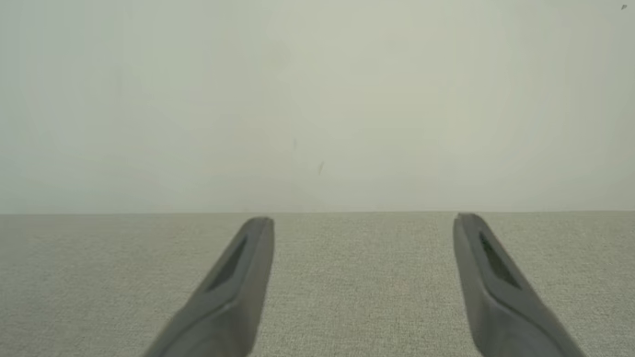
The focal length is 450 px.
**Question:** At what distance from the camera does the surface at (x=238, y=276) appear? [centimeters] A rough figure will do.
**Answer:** Estimated at 9 centimeters.

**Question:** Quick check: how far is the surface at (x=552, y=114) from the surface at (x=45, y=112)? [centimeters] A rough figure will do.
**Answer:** About 71 centimeters, straight-line.

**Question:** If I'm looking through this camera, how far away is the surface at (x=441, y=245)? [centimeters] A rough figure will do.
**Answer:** Approximately 39 centimeters.

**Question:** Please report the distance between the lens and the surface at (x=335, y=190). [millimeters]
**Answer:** About 655 millimeters.

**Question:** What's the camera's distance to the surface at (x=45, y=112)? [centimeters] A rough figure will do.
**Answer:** I'd estimate 71 centimeters.

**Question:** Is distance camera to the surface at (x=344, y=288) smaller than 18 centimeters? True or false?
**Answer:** False

